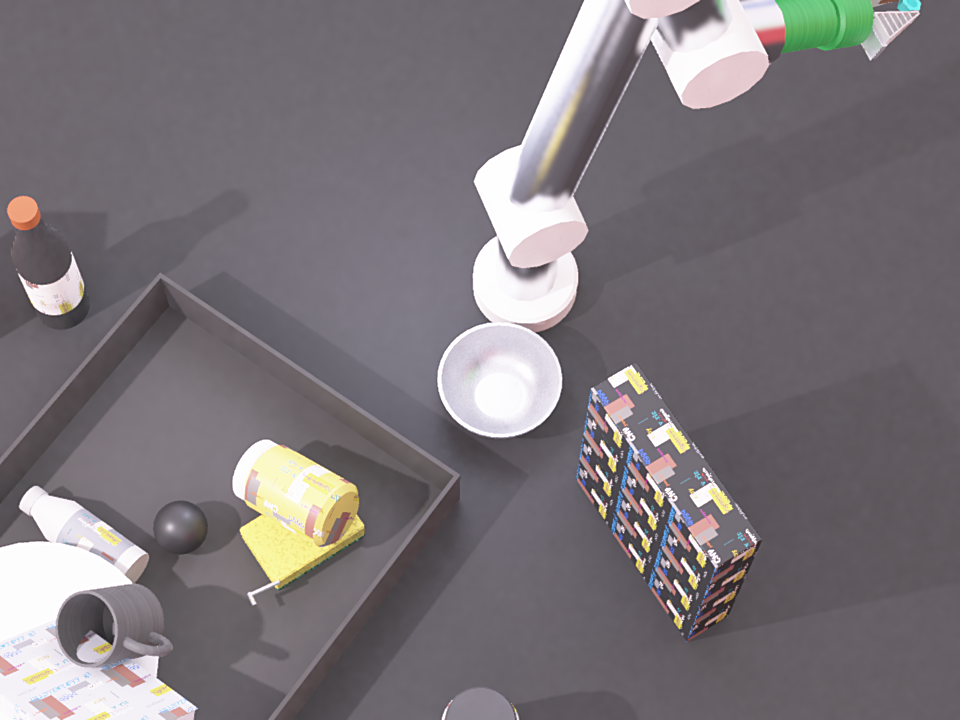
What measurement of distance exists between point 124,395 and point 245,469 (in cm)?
19.7

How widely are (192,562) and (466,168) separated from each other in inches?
21.91

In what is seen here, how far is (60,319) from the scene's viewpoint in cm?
222.1

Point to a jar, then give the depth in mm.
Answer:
[296,493], 2072 mm

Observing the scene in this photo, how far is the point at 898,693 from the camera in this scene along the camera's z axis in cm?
209.5

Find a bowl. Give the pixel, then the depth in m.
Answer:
(499, 380), 2.223 m

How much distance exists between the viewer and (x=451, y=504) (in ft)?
7.057

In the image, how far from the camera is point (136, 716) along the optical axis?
1917 mm

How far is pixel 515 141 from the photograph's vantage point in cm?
234.7

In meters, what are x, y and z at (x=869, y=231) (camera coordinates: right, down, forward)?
(0.444, -0.146, 2.306)

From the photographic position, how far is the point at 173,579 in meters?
2.130

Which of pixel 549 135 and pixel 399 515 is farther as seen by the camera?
pixel 399 515

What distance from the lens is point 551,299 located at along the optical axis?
87.75 inches

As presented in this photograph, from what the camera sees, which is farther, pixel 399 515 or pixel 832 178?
pixel 832 178

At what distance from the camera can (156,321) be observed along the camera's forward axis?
224.8 cm

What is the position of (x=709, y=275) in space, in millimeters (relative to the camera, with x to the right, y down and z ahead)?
(259, -95, 2282)

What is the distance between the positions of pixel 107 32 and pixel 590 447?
806 mm

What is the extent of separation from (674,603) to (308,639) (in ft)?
1.252

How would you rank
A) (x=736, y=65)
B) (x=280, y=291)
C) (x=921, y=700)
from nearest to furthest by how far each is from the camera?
1. (x=736, y=65)
2. (x=921, y=700)
3. (x=280, y=291)
